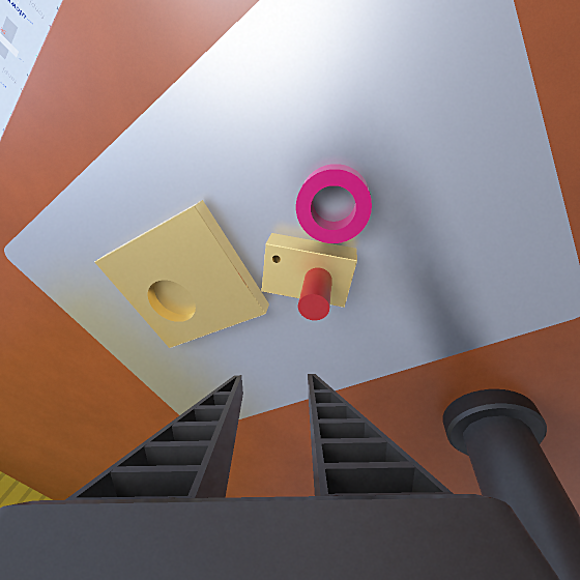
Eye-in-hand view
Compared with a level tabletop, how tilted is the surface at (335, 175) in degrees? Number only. 1
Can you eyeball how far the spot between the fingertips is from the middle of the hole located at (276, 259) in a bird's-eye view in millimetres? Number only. 23
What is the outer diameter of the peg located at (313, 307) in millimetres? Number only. 22
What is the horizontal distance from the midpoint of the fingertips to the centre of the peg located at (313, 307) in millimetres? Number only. 17
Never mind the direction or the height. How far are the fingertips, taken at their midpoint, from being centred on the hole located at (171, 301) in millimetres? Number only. 137
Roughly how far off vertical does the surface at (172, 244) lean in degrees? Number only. 90
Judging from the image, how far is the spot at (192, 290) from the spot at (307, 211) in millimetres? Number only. 130
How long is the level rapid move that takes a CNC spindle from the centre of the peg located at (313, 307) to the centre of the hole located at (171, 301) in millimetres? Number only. 142
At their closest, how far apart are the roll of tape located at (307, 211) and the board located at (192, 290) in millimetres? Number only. 68
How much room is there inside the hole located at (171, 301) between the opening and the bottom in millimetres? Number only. 12
